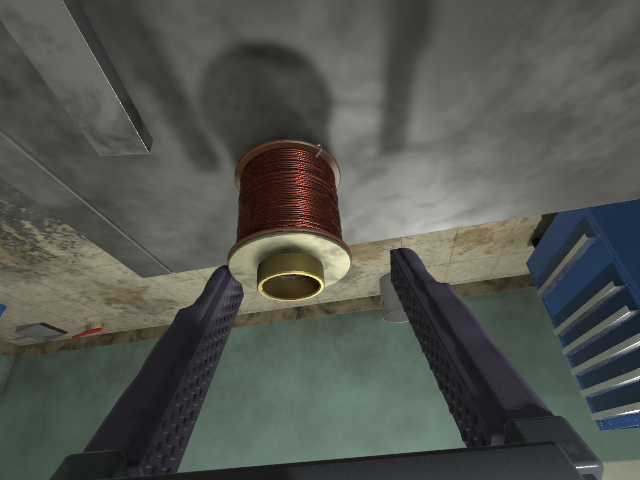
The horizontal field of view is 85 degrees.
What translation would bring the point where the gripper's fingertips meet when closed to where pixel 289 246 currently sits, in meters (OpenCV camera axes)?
(-0.009, -0.013, -0.038)

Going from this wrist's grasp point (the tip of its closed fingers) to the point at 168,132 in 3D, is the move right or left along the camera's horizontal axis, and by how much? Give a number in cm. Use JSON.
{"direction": "left", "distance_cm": 6.0}

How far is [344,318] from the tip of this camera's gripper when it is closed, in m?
2.416

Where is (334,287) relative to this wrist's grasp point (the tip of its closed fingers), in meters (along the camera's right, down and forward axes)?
(0.101, 0.308, 2.223)

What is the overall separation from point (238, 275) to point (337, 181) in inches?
2.59

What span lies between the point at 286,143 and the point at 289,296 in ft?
0.214

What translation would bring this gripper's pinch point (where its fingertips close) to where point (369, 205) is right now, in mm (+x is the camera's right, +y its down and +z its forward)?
(29, -35, 27)

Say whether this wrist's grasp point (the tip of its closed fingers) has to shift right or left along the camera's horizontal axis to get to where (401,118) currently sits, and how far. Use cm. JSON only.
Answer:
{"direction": "right", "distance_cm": 3.6}

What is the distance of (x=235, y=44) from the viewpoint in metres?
0.117

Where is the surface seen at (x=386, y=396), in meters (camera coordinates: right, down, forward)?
(0.416, 0.979, 2.197)

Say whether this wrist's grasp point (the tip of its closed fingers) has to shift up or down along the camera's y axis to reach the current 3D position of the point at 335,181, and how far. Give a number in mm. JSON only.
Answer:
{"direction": "up", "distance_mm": 44}

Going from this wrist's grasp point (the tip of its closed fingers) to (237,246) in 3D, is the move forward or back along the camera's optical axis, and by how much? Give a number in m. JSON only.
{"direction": "back", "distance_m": 0.037}

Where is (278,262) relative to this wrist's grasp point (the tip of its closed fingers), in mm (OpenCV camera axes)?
(-13, -7, -37)

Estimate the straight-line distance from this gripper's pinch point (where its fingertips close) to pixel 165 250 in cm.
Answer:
10.7

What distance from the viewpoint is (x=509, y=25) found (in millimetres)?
117

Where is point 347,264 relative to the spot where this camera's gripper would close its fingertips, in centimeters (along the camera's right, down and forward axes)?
(1.3, -0.5, -2.3)

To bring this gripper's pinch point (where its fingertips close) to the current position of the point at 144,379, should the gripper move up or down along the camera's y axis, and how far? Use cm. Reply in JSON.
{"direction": "down", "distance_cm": 2.2}

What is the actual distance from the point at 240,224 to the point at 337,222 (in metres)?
0.040

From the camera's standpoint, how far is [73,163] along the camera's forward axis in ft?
0.507

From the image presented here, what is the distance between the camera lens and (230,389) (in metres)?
2.404
